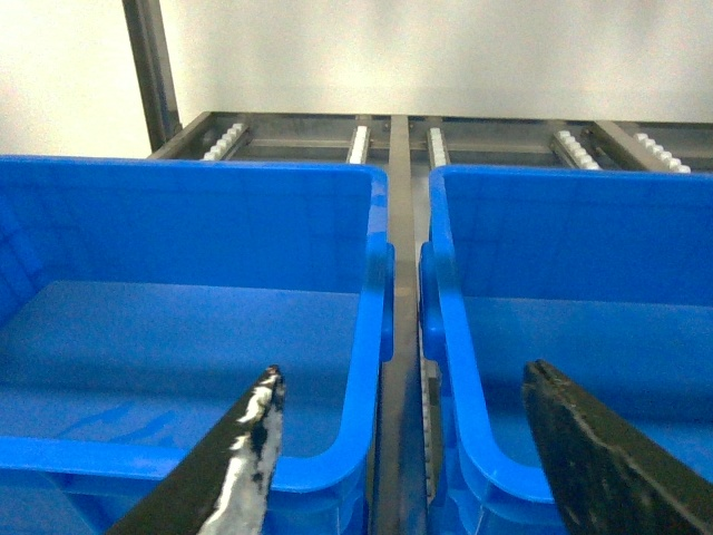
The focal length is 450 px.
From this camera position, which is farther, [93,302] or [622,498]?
[93,302]

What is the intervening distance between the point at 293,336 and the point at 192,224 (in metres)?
0.163

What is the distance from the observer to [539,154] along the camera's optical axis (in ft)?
3.445

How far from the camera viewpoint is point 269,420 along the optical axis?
0.274 ft

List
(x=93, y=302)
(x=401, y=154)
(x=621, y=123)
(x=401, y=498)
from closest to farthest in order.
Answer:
(x=401, y=498), (x=93, y=302), (x=401, y=154), (x=621, y=123)

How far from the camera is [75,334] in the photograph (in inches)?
18.66

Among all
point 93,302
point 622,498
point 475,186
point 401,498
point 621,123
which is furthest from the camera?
point 621,123

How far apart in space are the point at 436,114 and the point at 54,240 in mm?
823

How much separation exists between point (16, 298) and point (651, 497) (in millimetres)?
613

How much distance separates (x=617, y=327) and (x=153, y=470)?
0.471 m

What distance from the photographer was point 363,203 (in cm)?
44.8

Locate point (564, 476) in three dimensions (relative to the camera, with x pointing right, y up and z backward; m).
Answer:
(0.036, -0.037, -0.083)

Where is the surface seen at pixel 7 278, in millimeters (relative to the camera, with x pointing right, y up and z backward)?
(-394, 0, -483)

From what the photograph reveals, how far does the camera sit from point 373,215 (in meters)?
0.366

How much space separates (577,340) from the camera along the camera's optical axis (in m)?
0.471

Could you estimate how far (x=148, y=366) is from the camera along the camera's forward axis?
17.54 inches

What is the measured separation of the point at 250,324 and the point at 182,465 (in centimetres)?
42.8

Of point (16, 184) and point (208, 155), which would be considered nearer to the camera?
point (16, 184)

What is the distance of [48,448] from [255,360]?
259 mm

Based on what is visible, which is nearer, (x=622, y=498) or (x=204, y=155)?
(x=622, y=498)

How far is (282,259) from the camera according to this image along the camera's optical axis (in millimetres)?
498

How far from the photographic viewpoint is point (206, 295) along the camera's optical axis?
52.1cm

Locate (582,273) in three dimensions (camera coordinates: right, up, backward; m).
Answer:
(0.235, 0.005, -0.490)
